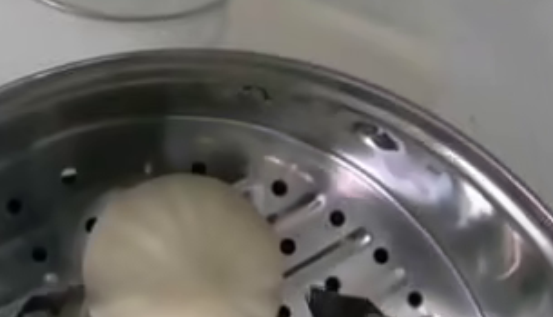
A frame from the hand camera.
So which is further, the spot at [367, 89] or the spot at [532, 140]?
The spot at [532, 140]
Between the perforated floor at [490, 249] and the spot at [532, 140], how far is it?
Approx. 26.0 cm
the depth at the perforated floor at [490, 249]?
Approx. 23.2 cm
